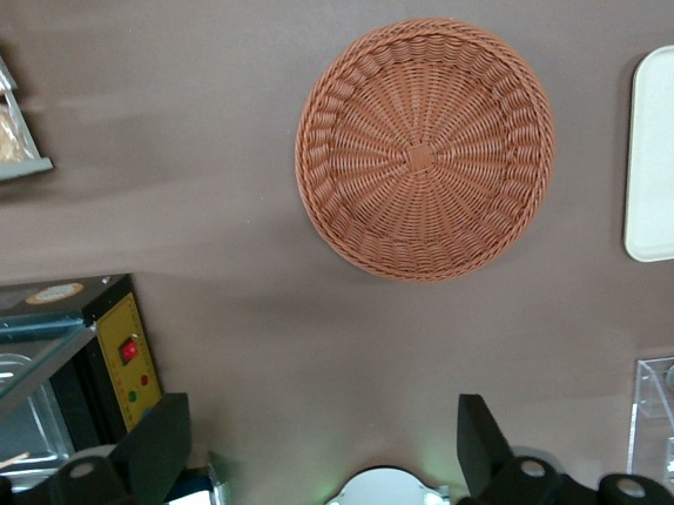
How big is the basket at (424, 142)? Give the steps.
Physical span ~ 29.0 cm
Edges: (425, 19), (425, 281)
Span in the image = 281 - 19 = 262 px
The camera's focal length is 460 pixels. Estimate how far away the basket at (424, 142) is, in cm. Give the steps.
Depth = focal length * physical span / span in the image = 460 * 29.0 / 262 = 50.9 cm
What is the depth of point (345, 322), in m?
0.635
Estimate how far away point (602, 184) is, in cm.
58.1
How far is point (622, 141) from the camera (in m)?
0.565
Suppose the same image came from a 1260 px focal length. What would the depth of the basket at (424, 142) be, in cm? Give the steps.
Depth = focal length * physical span / span in the image = 1260 * 29.0 / 262 = 139.5 cm
